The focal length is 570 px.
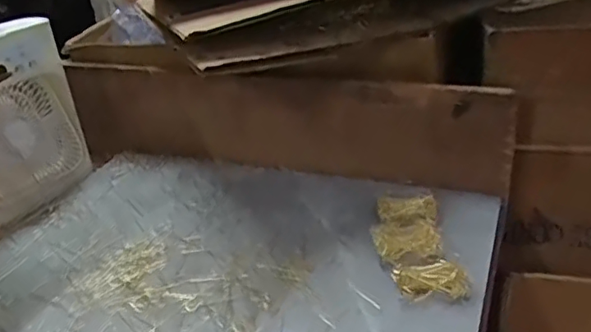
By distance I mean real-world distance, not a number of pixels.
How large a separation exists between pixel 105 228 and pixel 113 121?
30.3 centimetres

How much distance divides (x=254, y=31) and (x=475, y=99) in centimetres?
32.3

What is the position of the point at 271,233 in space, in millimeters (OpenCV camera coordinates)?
(-31, 86, 721)

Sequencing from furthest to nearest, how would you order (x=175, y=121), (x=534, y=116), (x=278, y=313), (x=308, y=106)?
1. (x=175, y=121)
2. (x=308, y=106)
3. (x=534, y=116)
4. (x=278, y=313)

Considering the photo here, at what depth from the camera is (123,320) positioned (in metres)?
0.596

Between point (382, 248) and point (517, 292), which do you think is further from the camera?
point (517, 292)

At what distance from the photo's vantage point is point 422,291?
57.8cm

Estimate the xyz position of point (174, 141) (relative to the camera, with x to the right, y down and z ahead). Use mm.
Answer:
(-210, -42, 992)

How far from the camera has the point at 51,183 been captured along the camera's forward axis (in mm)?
852

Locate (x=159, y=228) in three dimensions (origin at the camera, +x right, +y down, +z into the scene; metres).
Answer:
(-0.179, 0.083, 0.750)

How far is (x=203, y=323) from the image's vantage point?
1.912 ft

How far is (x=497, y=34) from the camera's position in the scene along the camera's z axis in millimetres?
726

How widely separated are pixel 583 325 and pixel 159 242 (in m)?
0.547

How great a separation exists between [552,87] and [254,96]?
0.409 m

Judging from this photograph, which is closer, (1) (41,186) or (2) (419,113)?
(2) (419,113)

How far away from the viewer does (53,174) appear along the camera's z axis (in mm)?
852

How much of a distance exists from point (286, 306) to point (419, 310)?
13.6cm

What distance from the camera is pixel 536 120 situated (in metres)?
0.725

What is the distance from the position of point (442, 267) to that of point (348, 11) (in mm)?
369

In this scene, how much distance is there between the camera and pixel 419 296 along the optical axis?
1.885 feet

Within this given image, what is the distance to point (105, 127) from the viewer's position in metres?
1.016

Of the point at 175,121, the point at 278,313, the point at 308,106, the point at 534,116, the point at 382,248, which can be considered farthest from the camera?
the point at 175,121

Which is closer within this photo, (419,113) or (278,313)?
(278,313)
